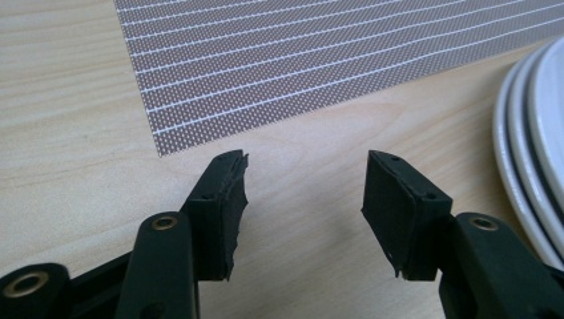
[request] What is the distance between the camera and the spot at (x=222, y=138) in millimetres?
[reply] 132 mm
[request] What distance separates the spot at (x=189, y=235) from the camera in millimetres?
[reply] 64 mm
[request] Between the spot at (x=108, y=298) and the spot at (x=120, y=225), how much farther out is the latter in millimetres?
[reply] 49 mm
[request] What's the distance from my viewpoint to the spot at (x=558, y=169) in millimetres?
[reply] 106 mm
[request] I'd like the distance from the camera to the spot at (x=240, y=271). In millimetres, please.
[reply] 105 mm
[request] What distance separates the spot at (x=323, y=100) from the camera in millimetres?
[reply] 148 mm
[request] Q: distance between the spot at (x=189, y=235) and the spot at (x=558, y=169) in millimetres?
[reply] 130 mm
